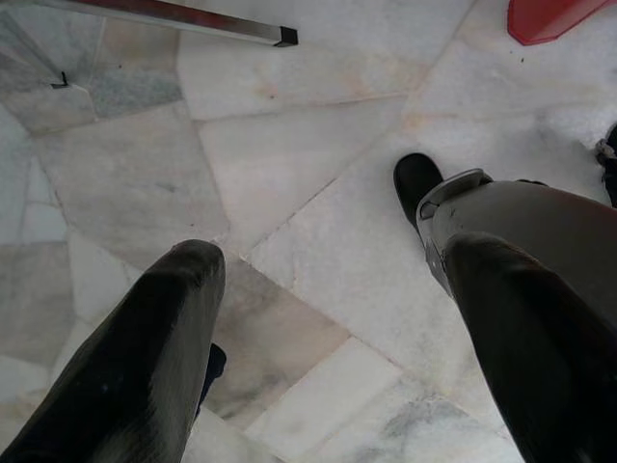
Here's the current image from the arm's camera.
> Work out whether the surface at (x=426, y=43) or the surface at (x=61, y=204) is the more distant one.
Of the surface at (x=426, y=43) and the surface at (x=61, y=204), the camera is farther from the surface at (x=61, y=204).
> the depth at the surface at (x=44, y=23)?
Looking through the camera, the surface at (x=44, y=23) is about 24.8 in away.
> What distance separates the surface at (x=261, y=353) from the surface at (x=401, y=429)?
The vector from the surface at (x=261, y=353) to the surface at (x=401, y=429) has a length of 11.0 in.
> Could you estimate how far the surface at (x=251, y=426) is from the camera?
Measured from the camera, the surface at (x=251, y=426) is 28.9 in away.
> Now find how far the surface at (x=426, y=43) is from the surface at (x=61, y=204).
The surface at (x=61, y=204) and the surface at (x=426, y=43) sit about 26.4 in from each other.
